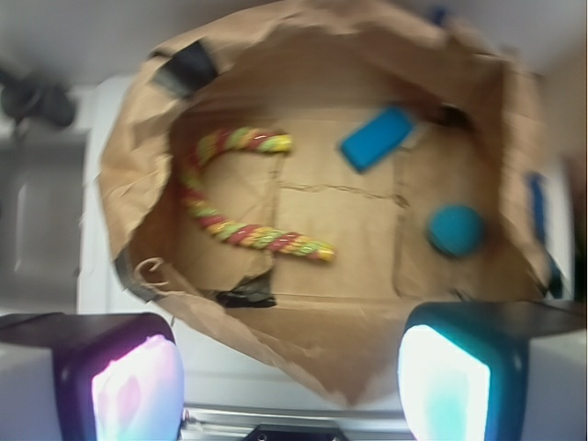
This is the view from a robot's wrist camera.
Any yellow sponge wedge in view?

No.

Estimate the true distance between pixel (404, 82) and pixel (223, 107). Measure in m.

0.152 m.

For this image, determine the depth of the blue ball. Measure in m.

0.225 m.

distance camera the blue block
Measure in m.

0.245 m.

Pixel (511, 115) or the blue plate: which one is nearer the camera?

Blue plate not found.

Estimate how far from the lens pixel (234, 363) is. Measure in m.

0.243 m.

